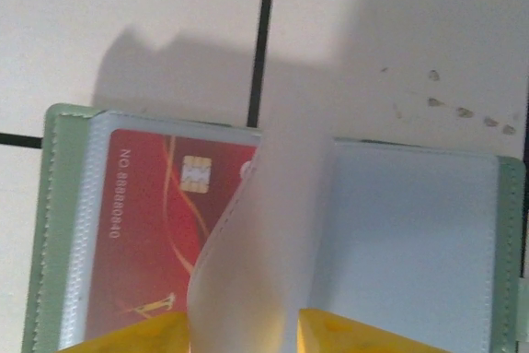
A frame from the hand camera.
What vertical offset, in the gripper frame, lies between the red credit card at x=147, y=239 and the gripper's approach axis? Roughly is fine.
up 1 centimeter
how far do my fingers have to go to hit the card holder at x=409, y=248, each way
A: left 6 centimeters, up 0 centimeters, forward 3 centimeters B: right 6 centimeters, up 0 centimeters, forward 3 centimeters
B
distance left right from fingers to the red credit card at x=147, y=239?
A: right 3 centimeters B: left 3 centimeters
B
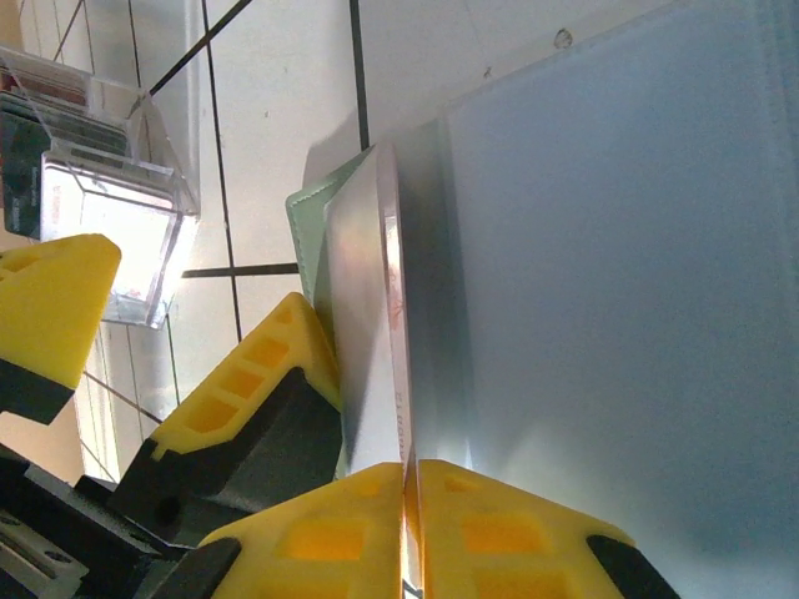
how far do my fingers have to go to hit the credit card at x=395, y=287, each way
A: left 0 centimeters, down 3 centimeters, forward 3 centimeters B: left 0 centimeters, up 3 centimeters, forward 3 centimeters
B
